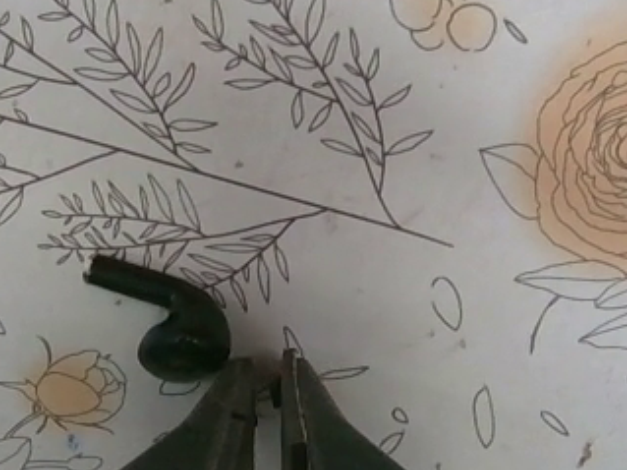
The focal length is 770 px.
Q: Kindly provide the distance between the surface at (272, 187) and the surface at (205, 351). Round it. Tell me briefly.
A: 3 cm or so.
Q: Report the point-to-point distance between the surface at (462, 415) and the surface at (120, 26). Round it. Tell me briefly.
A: They're about 10 cm apart.
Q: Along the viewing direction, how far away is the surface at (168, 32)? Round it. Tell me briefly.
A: The depth is 14 cm.
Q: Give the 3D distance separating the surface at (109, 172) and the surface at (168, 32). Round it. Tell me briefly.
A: Around 3 cm.
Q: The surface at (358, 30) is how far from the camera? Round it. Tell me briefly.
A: The surface at (358, 30) sits about 14 cm away.
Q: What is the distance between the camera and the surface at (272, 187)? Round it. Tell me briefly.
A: It's about 14 cm away.
